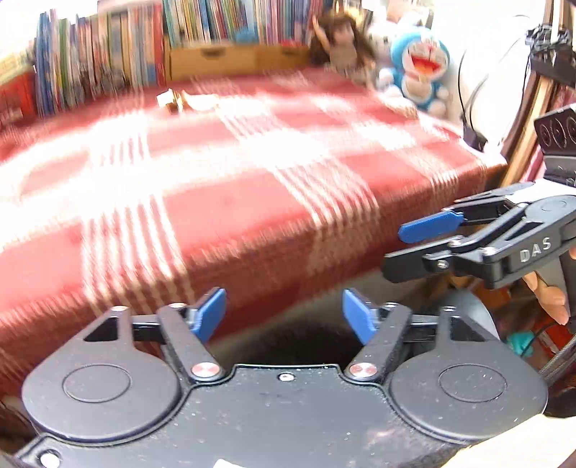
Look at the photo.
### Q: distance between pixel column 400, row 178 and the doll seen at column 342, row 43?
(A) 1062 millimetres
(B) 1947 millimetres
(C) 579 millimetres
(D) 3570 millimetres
(C) 579 millimetres

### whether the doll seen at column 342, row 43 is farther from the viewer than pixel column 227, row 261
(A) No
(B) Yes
(B) Yes

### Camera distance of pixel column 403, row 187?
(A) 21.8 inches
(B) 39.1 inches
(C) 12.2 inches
(C) 12.2 inches

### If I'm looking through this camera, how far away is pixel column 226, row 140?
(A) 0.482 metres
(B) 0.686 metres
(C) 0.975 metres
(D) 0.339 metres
(D) 0.339 metres

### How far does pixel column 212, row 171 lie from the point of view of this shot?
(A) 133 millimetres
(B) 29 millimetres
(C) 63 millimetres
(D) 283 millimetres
(D) 283 millimetres

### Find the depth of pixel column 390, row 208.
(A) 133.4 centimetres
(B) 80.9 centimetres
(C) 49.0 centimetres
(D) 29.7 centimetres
(D) 29.7 centimetres

